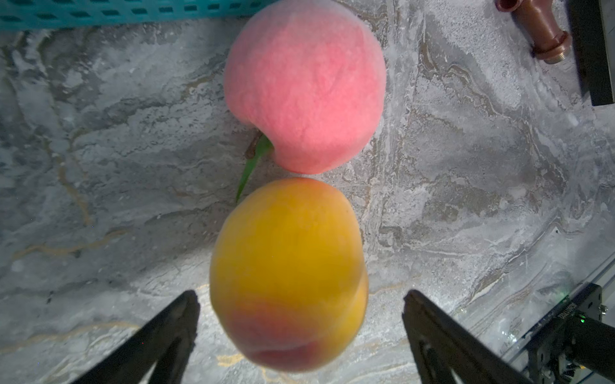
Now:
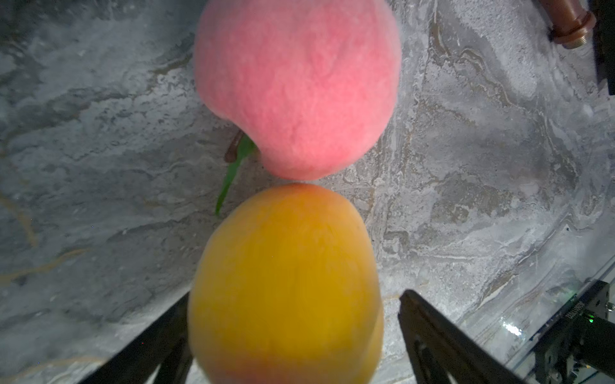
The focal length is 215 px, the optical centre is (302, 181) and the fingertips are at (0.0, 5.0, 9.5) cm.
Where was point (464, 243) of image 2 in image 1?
[454, 240]
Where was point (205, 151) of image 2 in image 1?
[225, 151]
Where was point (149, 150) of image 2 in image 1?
[180, 149]
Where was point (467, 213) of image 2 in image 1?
[457, 212]
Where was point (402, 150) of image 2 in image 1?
[395, 153]
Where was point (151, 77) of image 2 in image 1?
[185, 89]
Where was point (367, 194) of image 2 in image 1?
[364, 192]
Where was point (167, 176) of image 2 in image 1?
[194, 171]
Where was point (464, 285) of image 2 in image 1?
[456, 280]
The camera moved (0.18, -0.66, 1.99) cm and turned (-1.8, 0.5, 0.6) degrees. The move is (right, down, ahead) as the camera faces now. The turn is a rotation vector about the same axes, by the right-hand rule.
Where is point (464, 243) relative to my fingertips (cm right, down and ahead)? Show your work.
Match in image 1: (454, 240)
Lens distortion: small
Without the rotation = (454, 240) rotated by (1.8, -0.5, -0.6) degrees = (451, 231)
Shift in x = 451 − 464 = -13 px
Pixels from centre = 451 − 302 = 149 px
Depth = (focal length × move right − pixels from centre × move ahead) / shift = (215 × 0.18 − 149 × 1.99) / (-13) = (38.7 − 296.51) / (-13) = -257.81 / (-13) = 19.8 cm
Right of the camera ≈ 14.9 cm
Down from the camera ≈ 5.3 cm
Offset = (right, down, depth) − fingertips = (14.9, 5.3, 19.8) − (0.0, 5.0, 9.5) = (14.9, 0.3, 10.3) cm
Would the fingertips close on that exact spot? no
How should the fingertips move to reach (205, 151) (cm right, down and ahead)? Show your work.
Match in image 1: (225, 151)
Lens distortion: small
Without the rotation = (225, 151) rotated by (1.8, -0.5, -0.6) degrees = (222, 145)
Shift in x = 222 − 205 = 17 px
Pixels from centre = 222 − 302 = -80 px
Depth = (focal length × move right − pixels from centre × move ahead) / shift = (215 × 0.18 − (-80) × 1.99) / 17 = (38.7 − (-159.2)) / 17 = 197.9 / 17 = 11.6 cm
Right of the camera = (x − centre x) × depth / focal length = (205 − 302) × 11.6 / 215 = -5.2 cm
Down from the camera = (y − centre y) × depth / focal length = (151 − 181) × 11.6 / 215 = -1.6 cm
Offset = (right, down, depth) − fingertips = (-5.2, -1.6, 11.6) − (0.0, 5.0, 9.5) = (-5.2, -6.6, 2.1) cm
Would the fingertips close on that exact spot? no
